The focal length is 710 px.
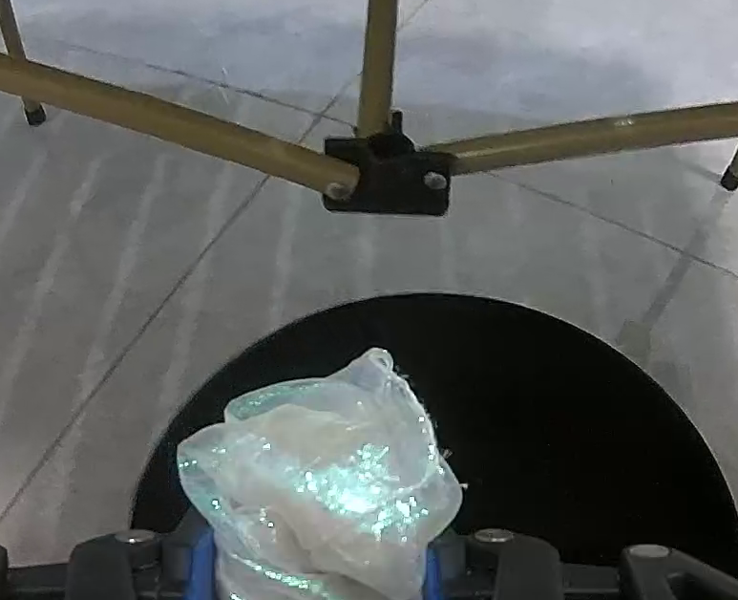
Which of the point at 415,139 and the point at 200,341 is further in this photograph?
the point at 415,139

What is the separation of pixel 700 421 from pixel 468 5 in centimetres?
67.0

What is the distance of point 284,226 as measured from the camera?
0.666 meters

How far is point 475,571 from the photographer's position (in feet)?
0.337

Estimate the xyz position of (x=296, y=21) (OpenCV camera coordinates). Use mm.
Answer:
(-93, -374, 905)

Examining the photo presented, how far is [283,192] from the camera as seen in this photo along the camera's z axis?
69.5 centimetres

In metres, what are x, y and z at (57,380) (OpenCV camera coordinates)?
(-0.257, 0.065, 0.549)

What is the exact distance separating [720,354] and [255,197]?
18.52 inches

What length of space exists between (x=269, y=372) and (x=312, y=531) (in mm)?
153

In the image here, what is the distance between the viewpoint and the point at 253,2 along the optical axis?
93.6 centimetres

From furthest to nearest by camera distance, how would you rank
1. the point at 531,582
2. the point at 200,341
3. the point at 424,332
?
the point at 200,341, the point at 424,332, the point at 531,582

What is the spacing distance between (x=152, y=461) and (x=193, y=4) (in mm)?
867

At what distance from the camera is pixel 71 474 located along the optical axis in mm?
500

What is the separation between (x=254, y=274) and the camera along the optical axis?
630 mm

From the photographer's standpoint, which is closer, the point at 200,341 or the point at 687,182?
the point at 200,341

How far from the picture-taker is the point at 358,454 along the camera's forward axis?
122mm

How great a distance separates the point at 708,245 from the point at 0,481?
70.5cm

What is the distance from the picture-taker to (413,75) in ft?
2.747

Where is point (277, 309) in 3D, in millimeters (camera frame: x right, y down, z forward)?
(-78, 8, 607)

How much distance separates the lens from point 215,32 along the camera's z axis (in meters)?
0.880

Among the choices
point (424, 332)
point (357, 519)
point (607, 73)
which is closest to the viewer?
point (357, 519)

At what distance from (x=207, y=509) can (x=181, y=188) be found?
0.614 meters

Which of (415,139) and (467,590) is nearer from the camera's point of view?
(467,590)
